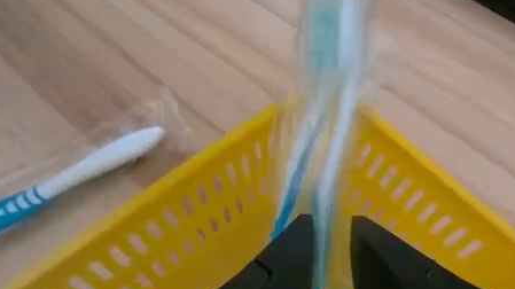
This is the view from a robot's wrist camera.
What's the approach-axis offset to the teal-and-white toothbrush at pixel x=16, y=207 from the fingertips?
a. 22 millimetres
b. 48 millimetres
b
